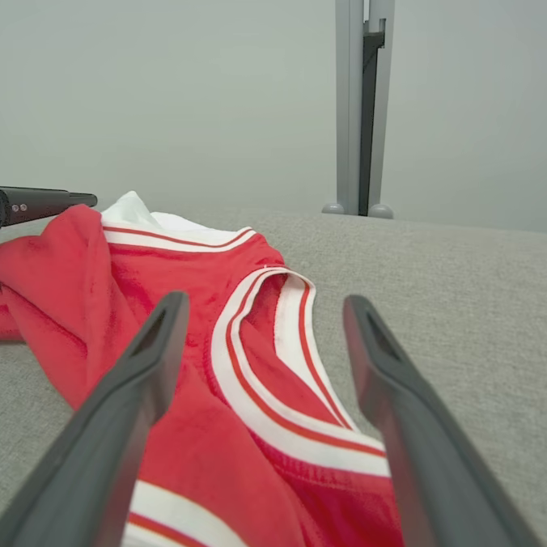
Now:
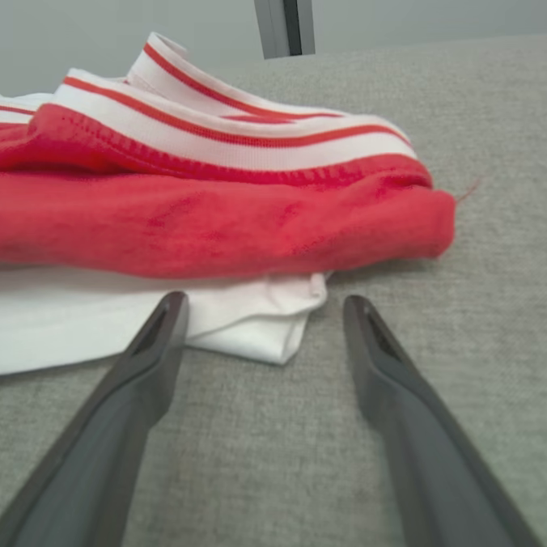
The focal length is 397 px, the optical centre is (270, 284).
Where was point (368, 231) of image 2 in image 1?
hidden
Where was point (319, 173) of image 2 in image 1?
hidden
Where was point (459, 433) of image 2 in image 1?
on the gripper
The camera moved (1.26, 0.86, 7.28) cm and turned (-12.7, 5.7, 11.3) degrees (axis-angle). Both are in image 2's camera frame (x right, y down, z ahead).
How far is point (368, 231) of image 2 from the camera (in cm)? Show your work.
Match in image 1: hidden, so can't triangulate
Depth ≈ 10.3 cm
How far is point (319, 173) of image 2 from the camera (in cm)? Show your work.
Match in image 1: hidden, so can't triangulate
Depth ≈ 12.6 cm
